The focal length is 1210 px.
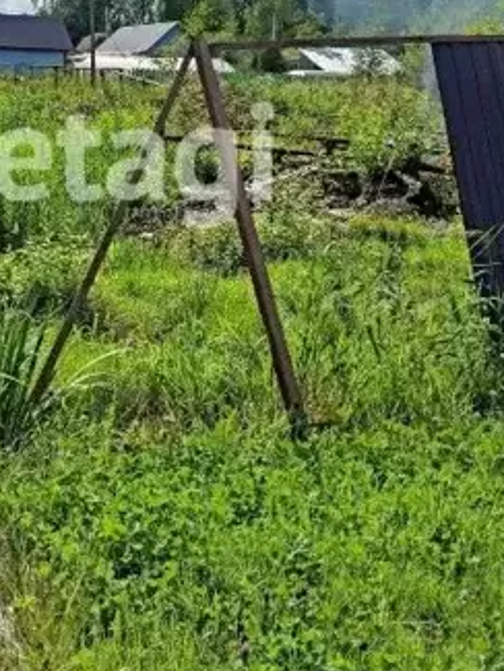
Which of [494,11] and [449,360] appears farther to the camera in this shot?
[494,11]

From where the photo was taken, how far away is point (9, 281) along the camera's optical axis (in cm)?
577

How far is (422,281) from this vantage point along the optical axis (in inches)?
265

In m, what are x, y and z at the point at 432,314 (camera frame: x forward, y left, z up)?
(5.58, -0.81, 0.10)

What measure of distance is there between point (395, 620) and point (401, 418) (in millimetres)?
1655

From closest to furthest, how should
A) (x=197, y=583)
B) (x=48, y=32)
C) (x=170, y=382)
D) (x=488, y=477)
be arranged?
(x=197, y=583) < (x=488, y=477) < (x=170, y=382) < (x=48, y=32)

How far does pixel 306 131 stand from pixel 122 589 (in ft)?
36.4

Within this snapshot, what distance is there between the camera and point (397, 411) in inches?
192

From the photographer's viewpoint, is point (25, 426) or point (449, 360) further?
point (449, 360)

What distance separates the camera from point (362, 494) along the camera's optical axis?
13.1 ft

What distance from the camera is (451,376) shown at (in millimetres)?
5095

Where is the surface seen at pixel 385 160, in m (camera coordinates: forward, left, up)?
(10.14, -1.11, 1.47)

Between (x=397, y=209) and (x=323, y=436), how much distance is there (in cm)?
569

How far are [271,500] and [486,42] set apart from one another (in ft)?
8.80

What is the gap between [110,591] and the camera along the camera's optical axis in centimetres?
327

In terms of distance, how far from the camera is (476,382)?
5.10 meters

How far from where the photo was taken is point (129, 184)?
493 cm

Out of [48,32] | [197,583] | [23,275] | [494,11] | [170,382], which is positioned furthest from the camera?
[48,32]

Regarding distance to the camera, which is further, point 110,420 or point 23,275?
point 23,275

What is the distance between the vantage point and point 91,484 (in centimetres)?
390

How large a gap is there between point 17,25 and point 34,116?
43.0 metres

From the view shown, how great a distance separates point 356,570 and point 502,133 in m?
2.74

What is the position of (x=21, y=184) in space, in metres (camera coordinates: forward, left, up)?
(8.43, 1.63, 1.06)
